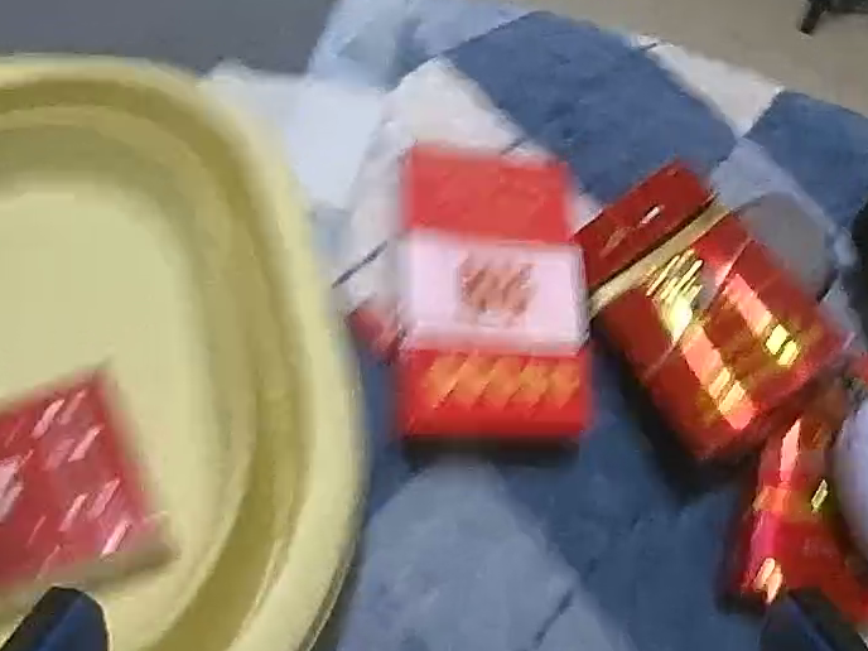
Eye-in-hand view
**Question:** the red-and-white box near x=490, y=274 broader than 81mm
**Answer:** no

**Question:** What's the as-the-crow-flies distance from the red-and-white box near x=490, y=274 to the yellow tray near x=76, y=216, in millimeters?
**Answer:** 156mm

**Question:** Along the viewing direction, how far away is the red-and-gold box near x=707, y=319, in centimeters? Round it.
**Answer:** 22cm

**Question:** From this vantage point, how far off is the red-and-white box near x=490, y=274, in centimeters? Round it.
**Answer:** 23cm

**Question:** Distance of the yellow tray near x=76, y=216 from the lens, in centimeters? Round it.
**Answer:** 26cm

